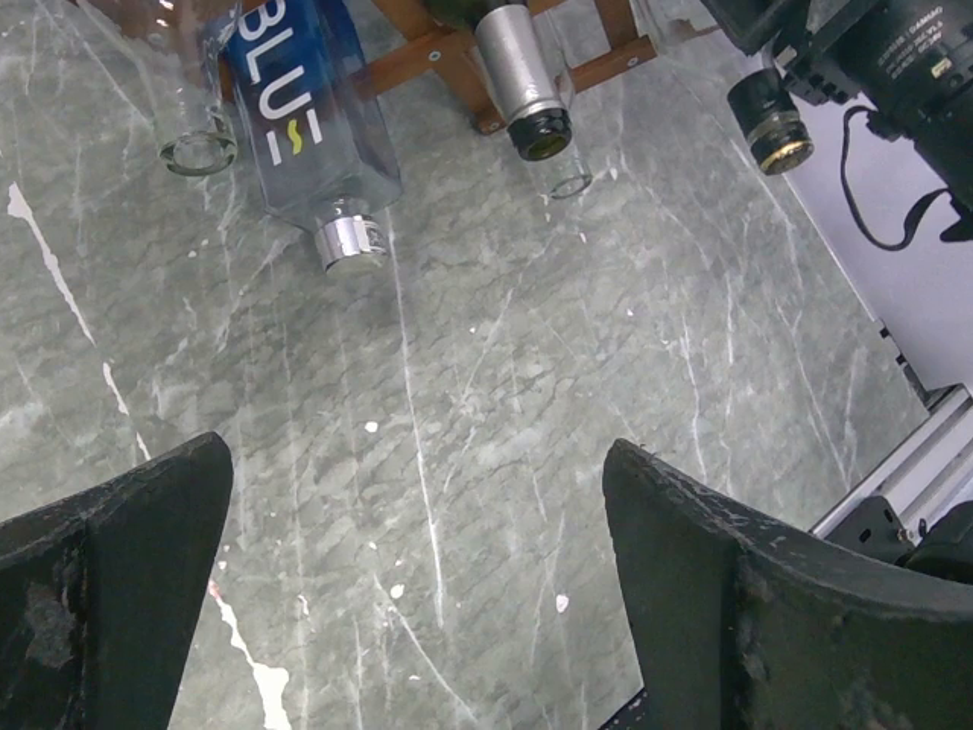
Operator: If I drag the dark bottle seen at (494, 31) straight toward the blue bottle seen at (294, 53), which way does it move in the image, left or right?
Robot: left
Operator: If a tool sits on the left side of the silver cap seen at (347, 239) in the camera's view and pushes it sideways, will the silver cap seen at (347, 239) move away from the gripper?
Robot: no
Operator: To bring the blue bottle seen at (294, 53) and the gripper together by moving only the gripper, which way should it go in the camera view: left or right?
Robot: left
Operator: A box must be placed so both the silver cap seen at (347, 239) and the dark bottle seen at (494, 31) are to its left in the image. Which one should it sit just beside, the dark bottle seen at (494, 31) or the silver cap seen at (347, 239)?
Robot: the dark bottle
